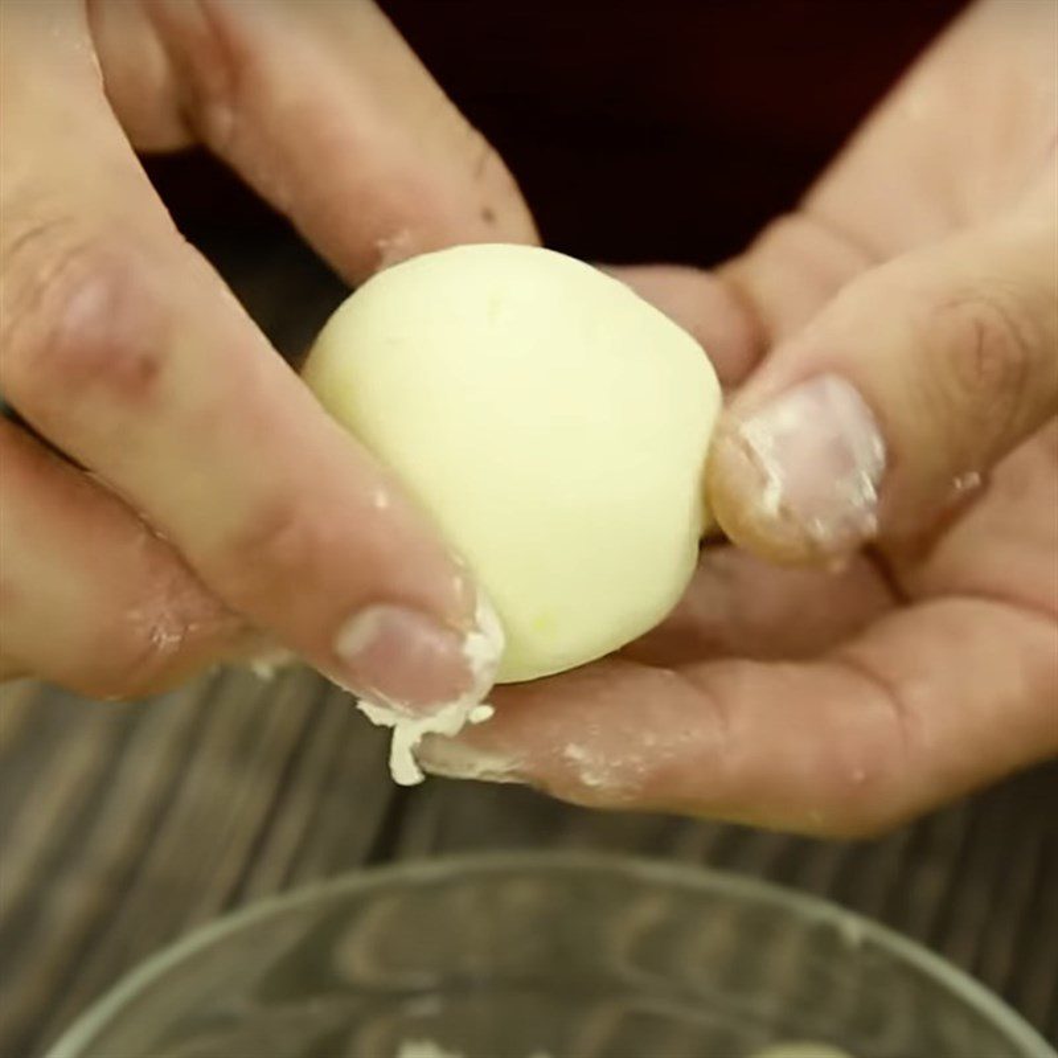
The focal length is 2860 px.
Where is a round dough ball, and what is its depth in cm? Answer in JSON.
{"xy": [534, 435], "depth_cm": 28.5}
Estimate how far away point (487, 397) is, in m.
0.28
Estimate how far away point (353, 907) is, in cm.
34.9
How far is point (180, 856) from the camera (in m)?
0.36
